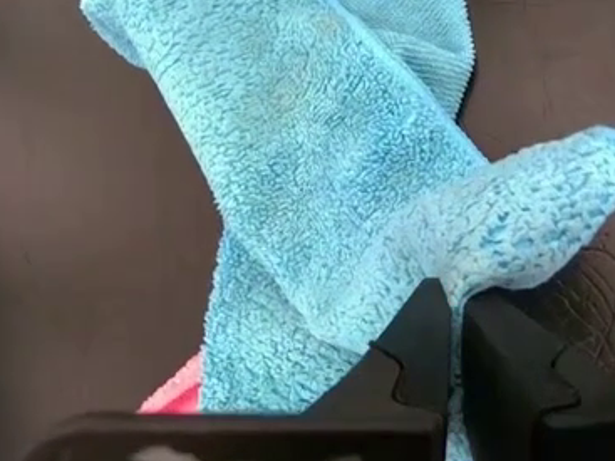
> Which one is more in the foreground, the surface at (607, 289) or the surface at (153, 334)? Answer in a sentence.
The nearer one is the surface at (607, 289).
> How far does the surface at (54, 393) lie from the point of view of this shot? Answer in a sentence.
It's 271 mm away.
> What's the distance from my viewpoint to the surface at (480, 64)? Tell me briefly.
Looks like 195 mm.
